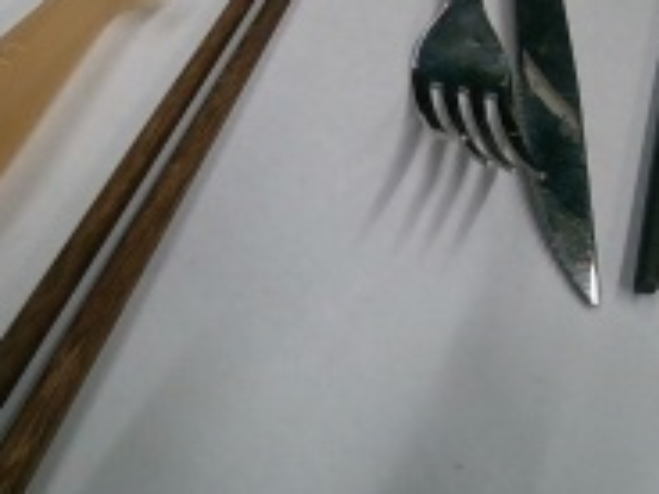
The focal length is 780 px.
Prompt: How far would I have to move to get from the point at 184,452 to the point at 564,402 in a straight line? In inches, please.
Response: 2.7

Prompt: is the camera less than 10 inches away from the point at 184,452
Response: yep

Prompt: Compare the point at 80,281 with the point at 84,12: which one is closer to the camera?
Response: point at 80,281

